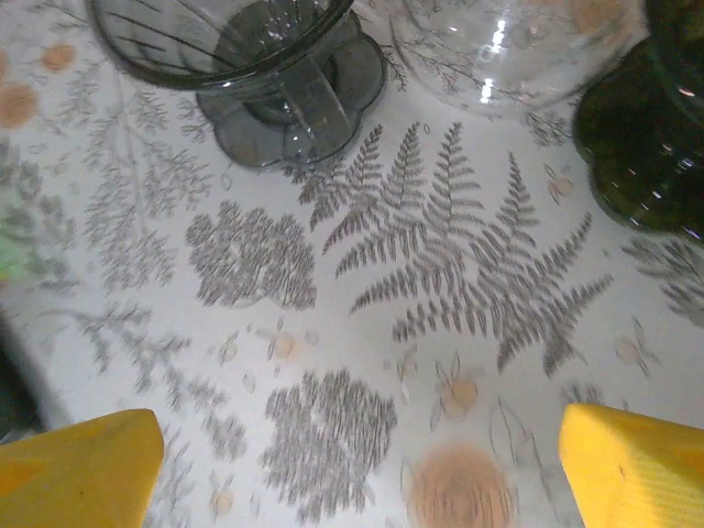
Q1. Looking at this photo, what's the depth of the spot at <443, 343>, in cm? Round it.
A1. 18 centimeters

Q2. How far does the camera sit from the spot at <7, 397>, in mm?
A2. 203 millimeters

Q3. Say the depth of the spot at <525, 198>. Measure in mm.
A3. 191 millimeters

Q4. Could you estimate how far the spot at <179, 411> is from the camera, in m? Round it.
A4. 0.20 meters

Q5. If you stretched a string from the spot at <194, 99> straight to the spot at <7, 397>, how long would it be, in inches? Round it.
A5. 7 inches

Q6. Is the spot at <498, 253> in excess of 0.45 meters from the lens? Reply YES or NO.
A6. NO

